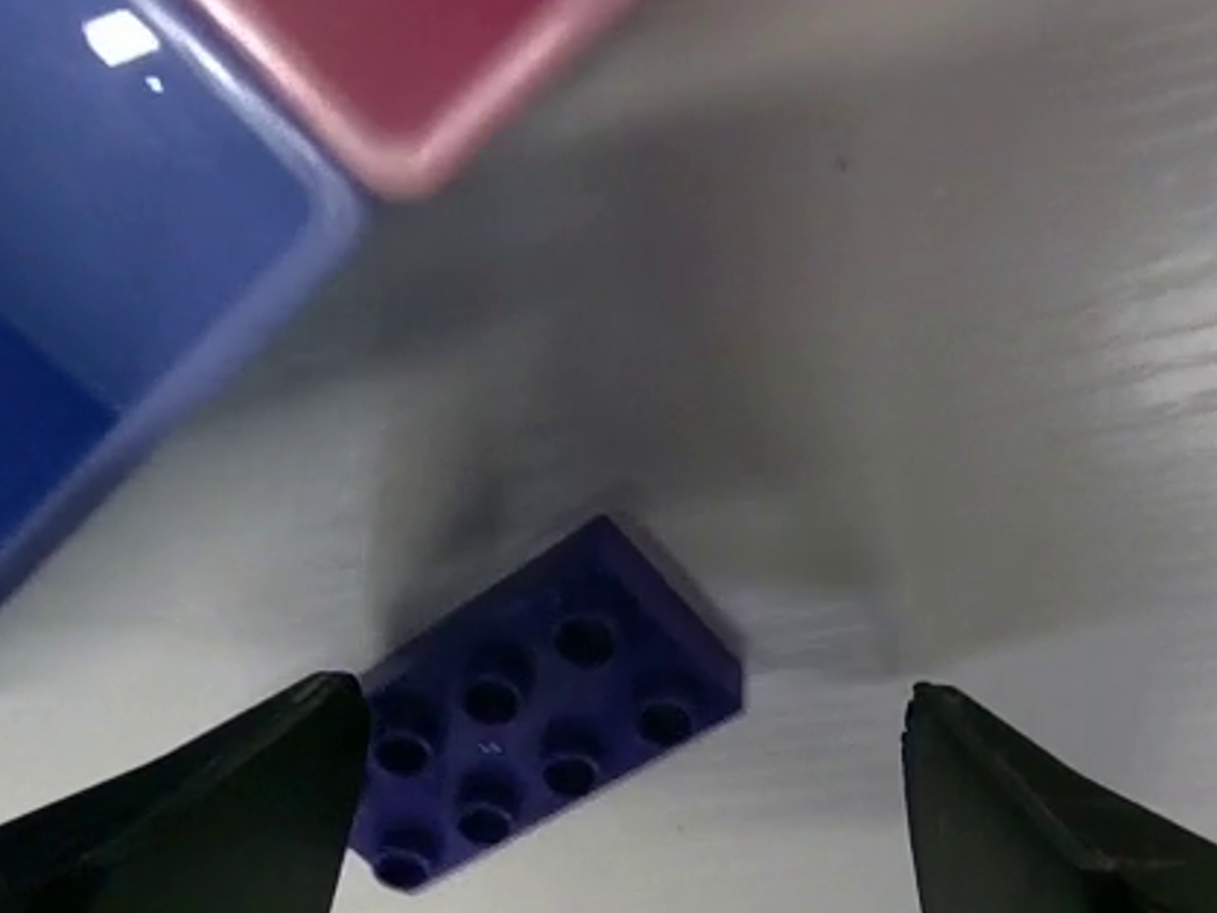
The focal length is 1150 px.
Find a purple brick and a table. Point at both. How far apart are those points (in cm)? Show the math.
Purple brick: pixel (553, 710), depth ≈ 15.3 cm
Table: pixel (1192, 310), depth ≈ 12.9 cm
Offset in the image plane ≈ 8.8 cm
Depth offset = 15.3 - 12.9 = 2.4 cm
Straight-line distance = √(offset in the image plane² + depth offset²) = √(8.8² + 2.4²) = 9.1 cm
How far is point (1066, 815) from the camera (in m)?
0.097
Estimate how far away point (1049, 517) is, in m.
0.144
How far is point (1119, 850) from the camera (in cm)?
8.9
